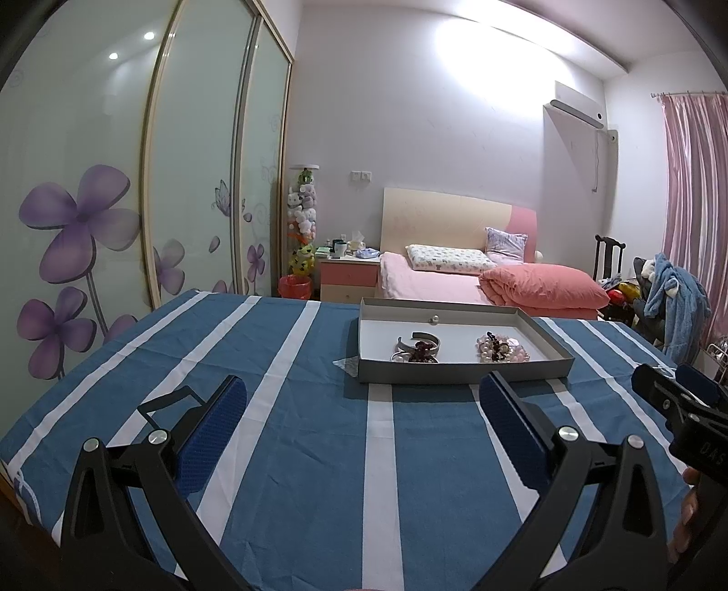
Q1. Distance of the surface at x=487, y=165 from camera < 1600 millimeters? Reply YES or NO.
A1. NO

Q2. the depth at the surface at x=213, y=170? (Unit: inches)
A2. 45.9 inches

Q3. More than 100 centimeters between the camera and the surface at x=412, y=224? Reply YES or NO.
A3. YES

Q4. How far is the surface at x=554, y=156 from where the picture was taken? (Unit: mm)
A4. 2069 millimeters

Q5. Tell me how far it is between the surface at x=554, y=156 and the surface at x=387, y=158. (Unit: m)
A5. 1.730 meters

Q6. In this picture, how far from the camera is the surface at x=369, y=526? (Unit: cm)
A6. 15.6 centimeters

